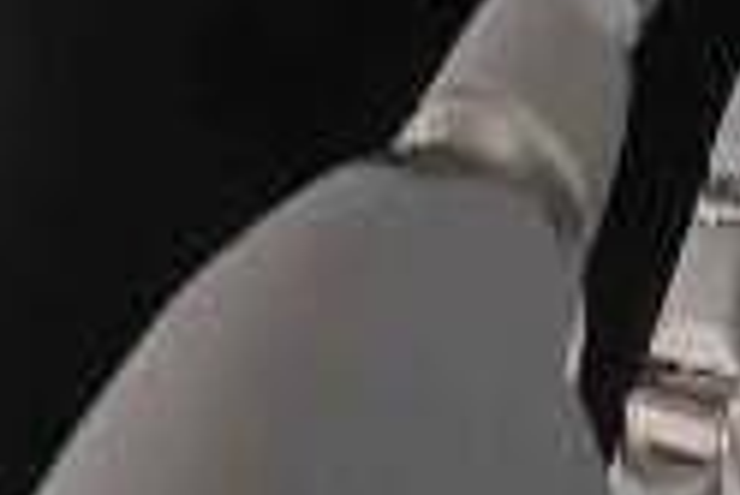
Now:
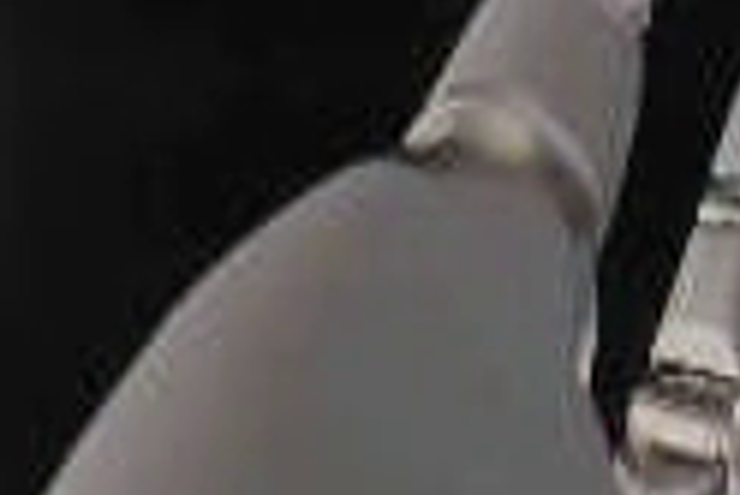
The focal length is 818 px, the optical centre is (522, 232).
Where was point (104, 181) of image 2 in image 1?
[131, 61]
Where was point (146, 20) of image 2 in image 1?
out of view
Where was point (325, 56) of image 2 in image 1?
out of view
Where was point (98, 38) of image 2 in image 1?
out of view
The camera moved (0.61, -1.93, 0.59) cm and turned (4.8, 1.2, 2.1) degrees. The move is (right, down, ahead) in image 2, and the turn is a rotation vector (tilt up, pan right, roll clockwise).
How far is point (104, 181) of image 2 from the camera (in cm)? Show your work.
Same point in image 1: (131, 61)
Lens distortion: too large to triangulate
Estimated depth ≈ 81.4 cm
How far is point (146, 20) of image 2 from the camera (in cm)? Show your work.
Same point in image 1: out of view, so can't triangulate
Estimated depth ≈ 87.6 cm
